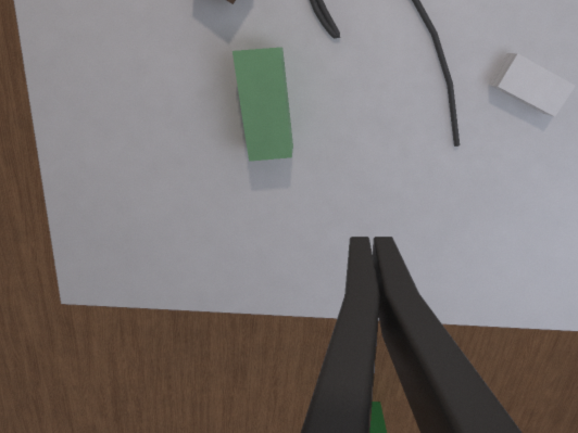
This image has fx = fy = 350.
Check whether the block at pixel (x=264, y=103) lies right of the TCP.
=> Nope
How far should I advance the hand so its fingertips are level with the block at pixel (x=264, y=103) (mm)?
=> 242 mm
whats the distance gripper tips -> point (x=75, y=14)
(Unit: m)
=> 0.375 m
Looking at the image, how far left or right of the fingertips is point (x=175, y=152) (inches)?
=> Left: 6.8 in
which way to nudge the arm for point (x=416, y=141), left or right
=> Right
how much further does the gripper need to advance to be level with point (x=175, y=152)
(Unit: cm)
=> 27.5 cm
